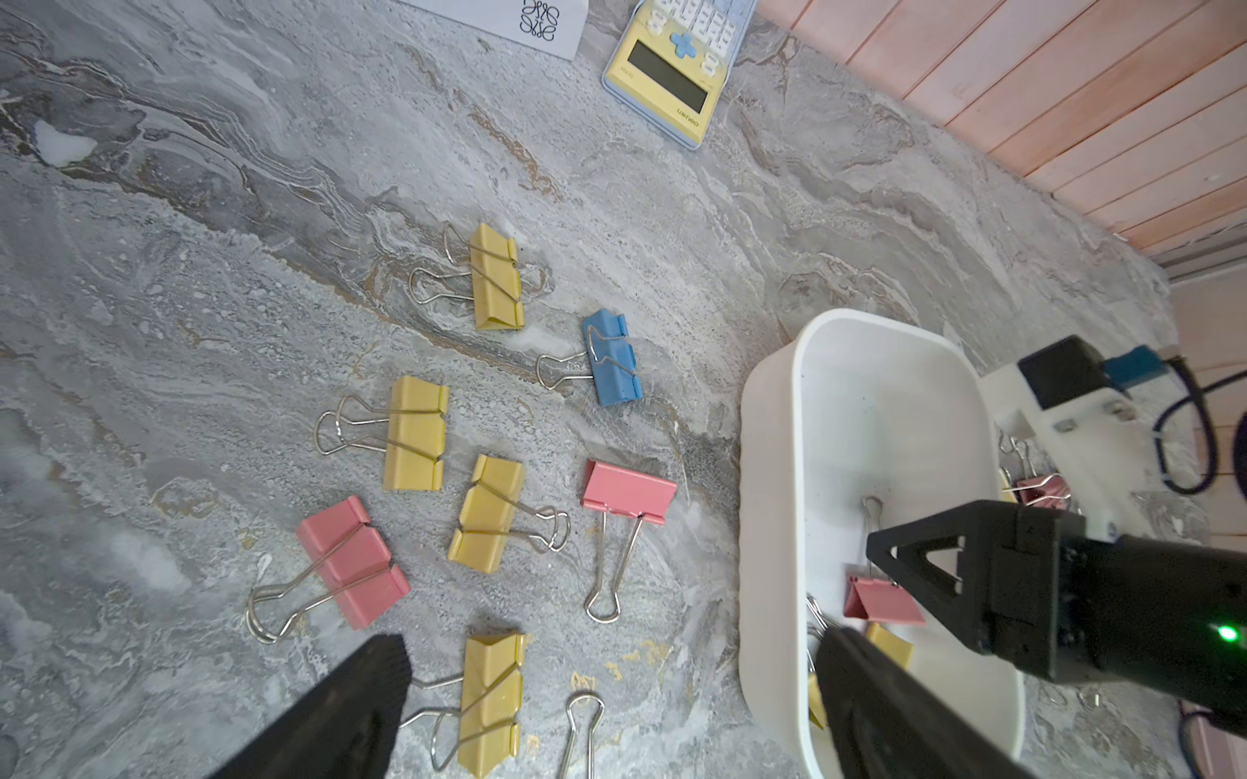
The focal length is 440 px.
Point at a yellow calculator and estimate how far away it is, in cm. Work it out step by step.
Pixel: (669, 69)
Opposite edges: (623, 35), (727, 76)
Span in the image = sqrt((727 - 623)^2 + (76 - 35)^2) = 112 px
True span: about 8.0 cm
Distance = focal length * true span / span in the image = 440 * 8.0 / 112 = 31.4 cm
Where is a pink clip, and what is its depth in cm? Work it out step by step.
Pixel: (630, 493)
Opposite edges: (586, 483), (669, 504)
Span in the image = sqrt((669 - 586)^2 + (504 - 483)^2) = 86 px
True span: about 5.0 cm
Distance = focal length * true span / span in the image = 440 * 5.0 / 86 = 25.6 cm
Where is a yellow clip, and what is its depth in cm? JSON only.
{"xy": [487, 512], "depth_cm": 21.4}
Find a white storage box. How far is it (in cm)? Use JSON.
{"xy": [864, 412], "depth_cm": 32.9}
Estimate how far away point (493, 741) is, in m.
0.198
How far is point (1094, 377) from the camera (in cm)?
20.0
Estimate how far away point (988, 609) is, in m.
0.199
